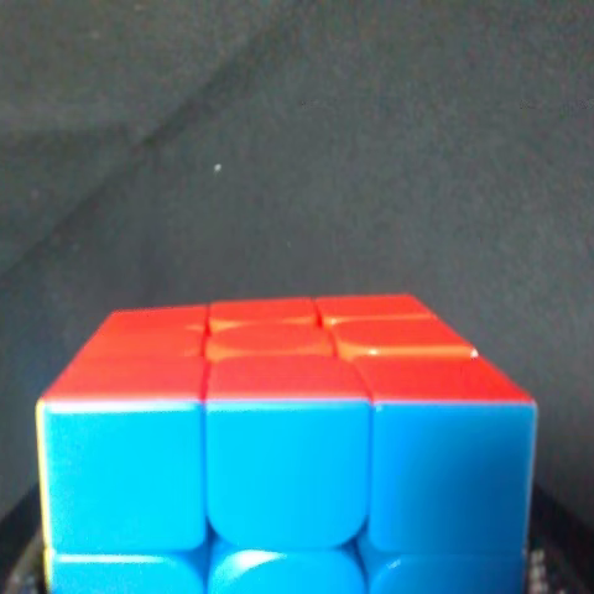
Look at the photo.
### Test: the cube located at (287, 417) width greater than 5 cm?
No.

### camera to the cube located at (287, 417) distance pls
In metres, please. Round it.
0.08 m.

